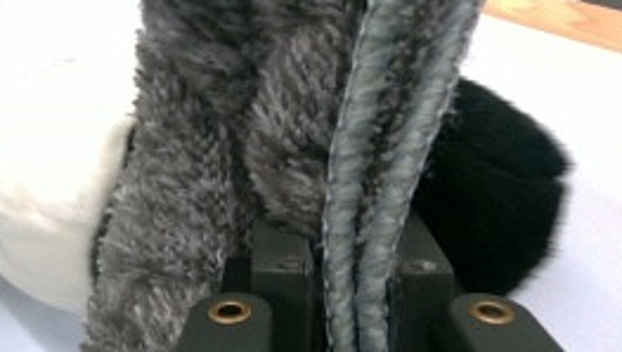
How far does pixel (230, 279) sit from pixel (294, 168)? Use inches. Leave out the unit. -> 0.8
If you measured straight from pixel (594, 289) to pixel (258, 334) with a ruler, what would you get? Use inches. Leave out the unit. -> 8.3
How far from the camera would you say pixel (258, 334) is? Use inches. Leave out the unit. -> 2.6
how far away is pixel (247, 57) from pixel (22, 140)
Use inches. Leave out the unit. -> 5.1
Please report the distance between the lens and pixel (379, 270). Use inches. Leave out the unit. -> 3.1
